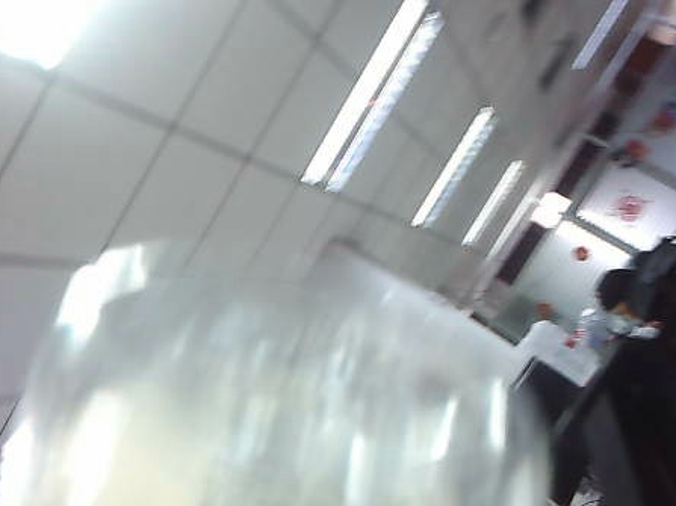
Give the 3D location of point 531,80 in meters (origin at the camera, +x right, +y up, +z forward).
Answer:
(1.388, 1.237, 4.909)

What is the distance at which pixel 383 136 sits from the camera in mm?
3705

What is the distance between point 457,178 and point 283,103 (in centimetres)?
231.8

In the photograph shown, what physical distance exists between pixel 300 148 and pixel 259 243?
20.42 inches

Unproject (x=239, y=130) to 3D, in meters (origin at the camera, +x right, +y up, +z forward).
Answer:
(-0.390, 0.487, 2.717)

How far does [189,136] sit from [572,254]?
4727 millimetres

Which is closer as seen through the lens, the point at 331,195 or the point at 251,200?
the point at 251,200

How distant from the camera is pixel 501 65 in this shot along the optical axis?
14.314 feet

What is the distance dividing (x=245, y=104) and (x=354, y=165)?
1095 mm

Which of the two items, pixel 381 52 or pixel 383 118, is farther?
pixel 383 118

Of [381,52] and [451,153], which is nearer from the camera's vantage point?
[381,52]

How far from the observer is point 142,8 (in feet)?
6.597

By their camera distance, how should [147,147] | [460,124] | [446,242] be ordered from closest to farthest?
[147,147] < [460,124] < [446,242]

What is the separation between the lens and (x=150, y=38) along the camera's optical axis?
2094 mm

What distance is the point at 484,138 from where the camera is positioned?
4861mm

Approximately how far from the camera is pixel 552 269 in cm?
649.3

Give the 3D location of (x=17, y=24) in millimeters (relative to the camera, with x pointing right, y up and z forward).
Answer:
(-806, 575, 1732)

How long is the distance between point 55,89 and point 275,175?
129.3 cm

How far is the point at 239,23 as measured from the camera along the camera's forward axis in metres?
2.372

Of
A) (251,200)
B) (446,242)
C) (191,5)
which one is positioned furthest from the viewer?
(446,242)

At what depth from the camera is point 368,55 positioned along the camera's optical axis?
3.150 meters

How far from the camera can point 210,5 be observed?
2211 millimetres

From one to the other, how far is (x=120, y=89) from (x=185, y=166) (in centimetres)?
50.7
